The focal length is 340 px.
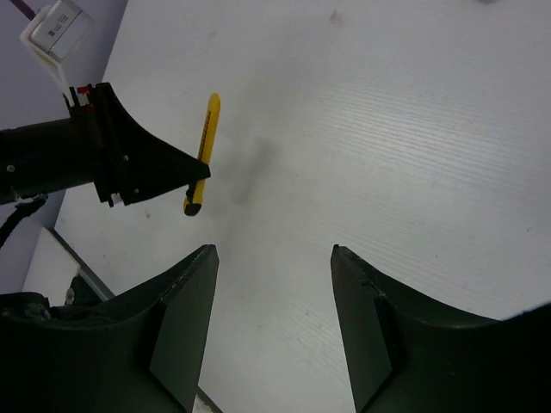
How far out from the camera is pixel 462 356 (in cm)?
4.8

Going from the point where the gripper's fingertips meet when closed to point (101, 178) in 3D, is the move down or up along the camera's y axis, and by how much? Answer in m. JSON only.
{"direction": "up", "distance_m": 0.042}

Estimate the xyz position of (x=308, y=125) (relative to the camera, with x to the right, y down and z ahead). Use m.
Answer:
(0.038, -0.083, 0.354)

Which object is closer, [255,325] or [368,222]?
[368,222]

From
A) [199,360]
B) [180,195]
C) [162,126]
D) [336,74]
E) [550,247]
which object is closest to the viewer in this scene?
[199,360]

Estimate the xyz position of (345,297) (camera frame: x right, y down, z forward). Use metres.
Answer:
(0.025, 0.032, 0.117)

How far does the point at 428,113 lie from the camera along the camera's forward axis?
28.5cm

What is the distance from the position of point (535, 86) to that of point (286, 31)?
257 mm

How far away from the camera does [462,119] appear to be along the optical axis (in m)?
0.269

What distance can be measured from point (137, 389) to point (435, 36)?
335mm

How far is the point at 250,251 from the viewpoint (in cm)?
37.2

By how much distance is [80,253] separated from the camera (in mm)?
592

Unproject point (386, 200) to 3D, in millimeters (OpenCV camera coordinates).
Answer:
(99, -4, 294)

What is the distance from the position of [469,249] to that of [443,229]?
0.92 inches

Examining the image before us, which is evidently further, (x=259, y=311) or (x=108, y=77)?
(x=108, y=77)

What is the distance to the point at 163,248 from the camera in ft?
1.509

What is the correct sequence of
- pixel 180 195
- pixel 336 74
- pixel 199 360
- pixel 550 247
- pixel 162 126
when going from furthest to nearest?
pixel 162 126, pixel 180 195, pixel 336 74, pixel 550 247, pixel 199 360

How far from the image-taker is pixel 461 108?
27.0 centimetres

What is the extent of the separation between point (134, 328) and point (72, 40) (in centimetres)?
25.3

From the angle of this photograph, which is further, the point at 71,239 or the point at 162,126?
the point at 71,239

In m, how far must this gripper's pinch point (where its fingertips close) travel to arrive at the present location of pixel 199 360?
0.053

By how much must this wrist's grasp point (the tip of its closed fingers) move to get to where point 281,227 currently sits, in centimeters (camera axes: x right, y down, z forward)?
(0.9, 0.2, 20.4)

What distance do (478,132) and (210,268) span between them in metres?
0.237

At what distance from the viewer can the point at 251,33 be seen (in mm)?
425

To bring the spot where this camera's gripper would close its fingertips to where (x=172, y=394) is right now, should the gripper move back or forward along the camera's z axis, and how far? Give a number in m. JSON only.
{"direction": "back", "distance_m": 0.062}

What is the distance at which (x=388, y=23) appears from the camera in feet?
1.045

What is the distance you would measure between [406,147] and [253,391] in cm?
27.9
